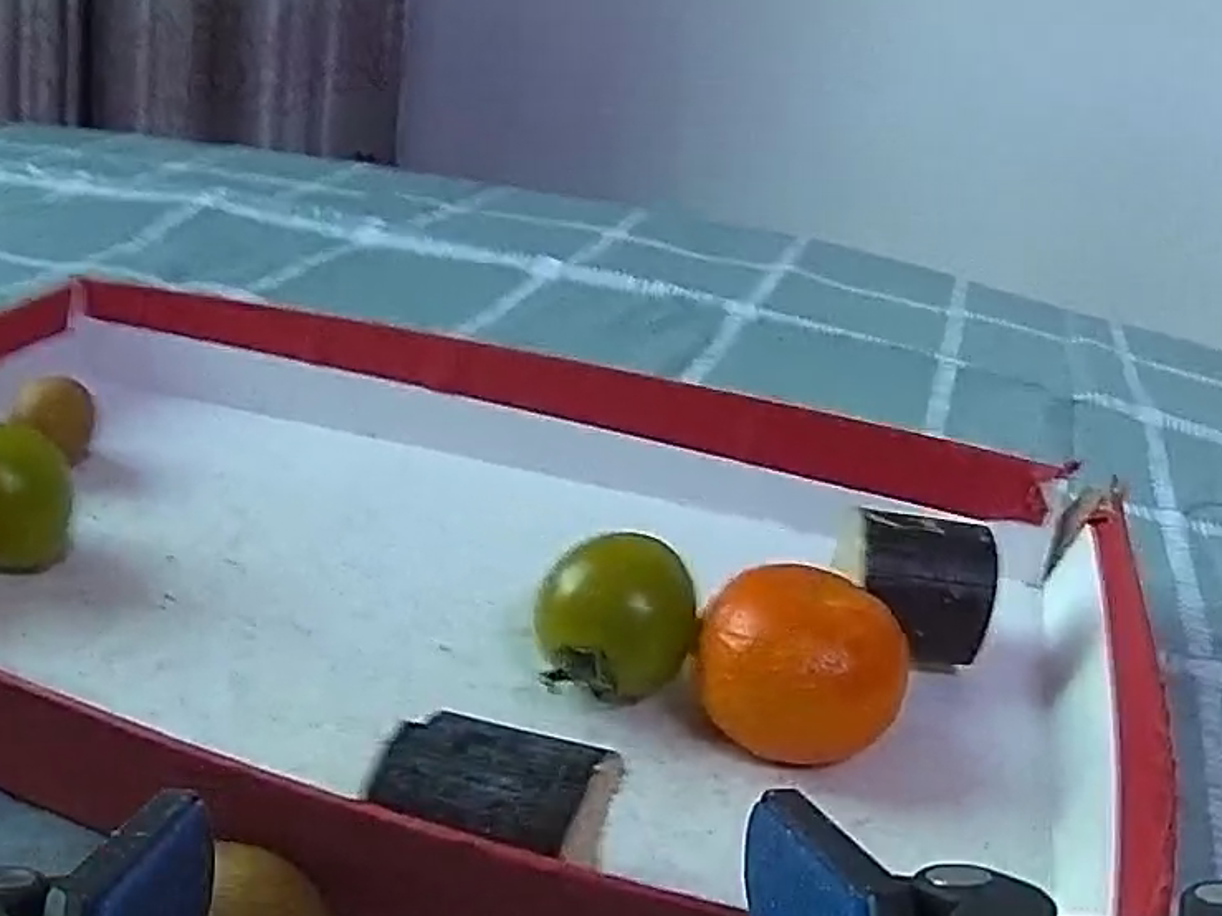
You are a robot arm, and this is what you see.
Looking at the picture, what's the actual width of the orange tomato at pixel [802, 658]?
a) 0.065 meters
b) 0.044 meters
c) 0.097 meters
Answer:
b) 0.044 meters
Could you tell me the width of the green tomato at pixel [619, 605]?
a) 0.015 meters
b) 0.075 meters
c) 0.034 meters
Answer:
c) 0.034 meters
